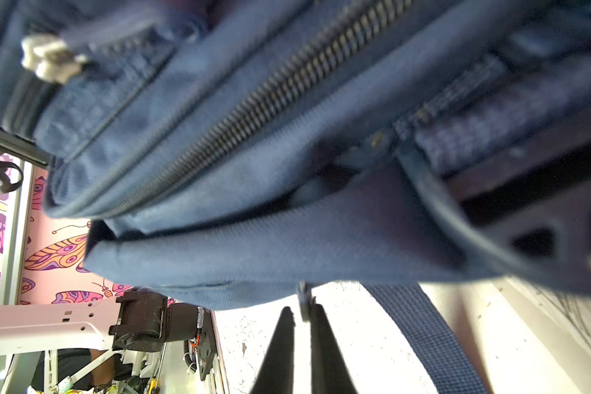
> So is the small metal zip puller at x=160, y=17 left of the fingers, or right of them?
Left.
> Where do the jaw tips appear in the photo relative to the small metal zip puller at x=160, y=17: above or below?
Below.
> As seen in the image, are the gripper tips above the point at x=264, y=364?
Yes.
